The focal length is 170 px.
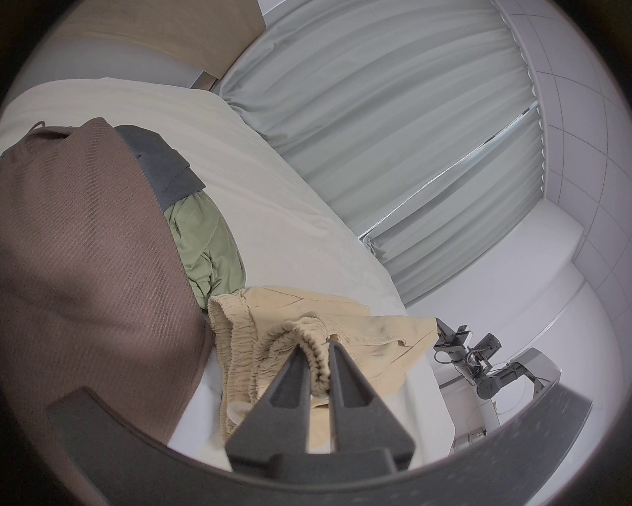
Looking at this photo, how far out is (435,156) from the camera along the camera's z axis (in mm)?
962

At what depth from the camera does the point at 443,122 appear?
0.80 meters

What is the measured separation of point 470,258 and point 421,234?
94.0 cm

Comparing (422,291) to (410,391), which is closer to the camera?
(410,391)

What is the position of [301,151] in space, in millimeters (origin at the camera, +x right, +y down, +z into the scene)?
(-87, -622, 942)

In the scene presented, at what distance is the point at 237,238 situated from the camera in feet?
0.82

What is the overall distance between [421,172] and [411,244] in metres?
0.66

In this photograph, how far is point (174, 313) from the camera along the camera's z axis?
0.317ft

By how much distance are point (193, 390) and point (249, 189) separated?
1.243ft

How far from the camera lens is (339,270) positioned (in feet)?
1.72

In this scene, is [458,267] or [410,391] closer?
[410,391]

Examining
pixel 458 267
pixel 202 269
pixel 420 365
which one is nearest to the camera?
pixel 202 269

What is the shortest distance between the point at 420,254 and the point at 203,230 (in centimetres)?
181.2

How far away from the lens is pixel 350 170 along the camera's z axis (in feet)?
3.40

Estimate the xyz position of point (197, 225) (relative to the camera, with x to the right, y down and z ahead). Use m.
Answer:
(-0.122, -0.029, 0.153)

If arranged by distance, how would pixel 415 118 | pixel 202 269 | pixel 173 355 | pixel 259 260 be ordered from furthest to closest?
pixel 415 118 > pixel 259 260 > pixel 202 269 > pixel 173 355

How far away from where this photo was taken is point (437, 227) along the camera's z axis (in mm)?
1332

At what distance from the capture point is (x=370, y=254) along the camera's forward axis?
132.6 centimetres

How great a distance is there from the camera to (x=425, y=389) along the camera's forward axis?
1.635 ft

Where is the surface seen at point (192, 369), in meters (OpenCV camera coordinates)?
(-0.085, 0.080, 0.087)

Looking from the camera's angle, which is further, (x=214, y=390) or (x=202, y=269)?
(x=202, y=269)

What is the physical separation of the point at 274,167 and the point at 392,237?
3.695ft

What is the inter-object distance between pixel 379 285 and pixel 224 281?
2.827 feet
